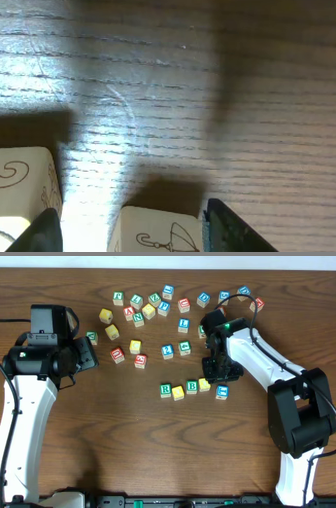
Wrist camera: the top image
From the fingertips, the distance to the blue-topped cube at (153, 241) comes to 1.9 centimetres.
